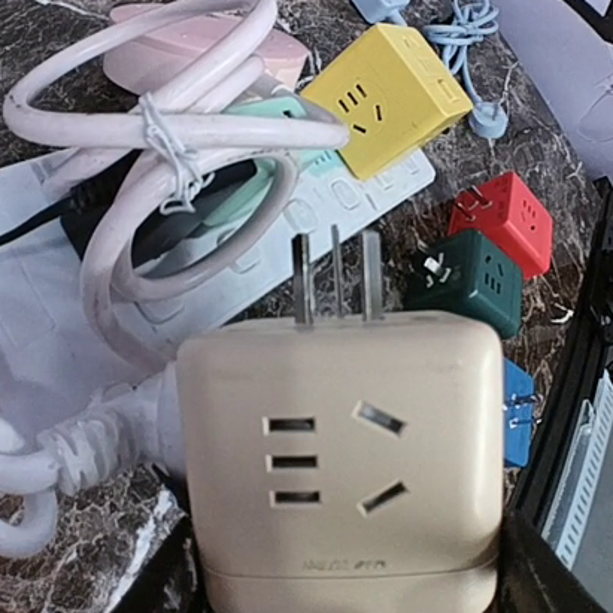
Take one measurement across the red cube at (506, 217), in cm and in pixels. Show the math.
Actual size: about 7.8 cm
Opposite edges: (462, 192), (550, 242)
Size in pixels = sqrt((550 - 462)^2 + (242 - 192)^2) = 101 px
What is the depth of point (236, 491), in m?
0.073
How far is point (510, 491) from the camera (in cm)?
35.6
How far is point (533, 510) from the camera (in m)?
0.370
